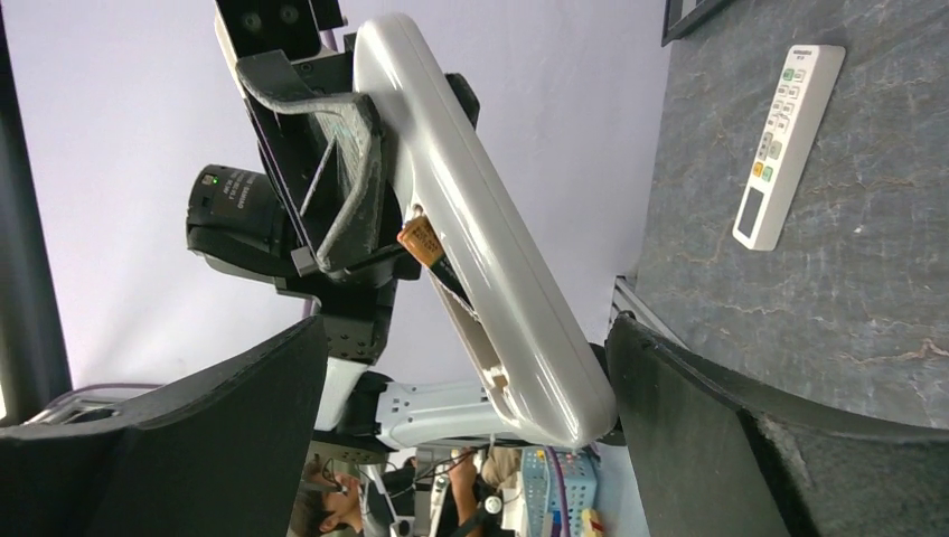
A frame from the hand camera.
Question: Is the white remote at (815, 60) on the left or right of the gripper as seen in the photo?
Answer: right

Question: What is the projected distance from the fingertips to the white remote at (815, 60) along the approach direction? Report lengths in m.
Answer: 0.229

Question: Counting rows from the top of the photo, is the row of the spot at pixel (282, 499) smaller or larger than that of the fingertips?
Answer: larger

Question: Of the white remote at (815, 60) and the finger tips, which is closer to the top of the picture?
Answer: the white remote at (815, 60)

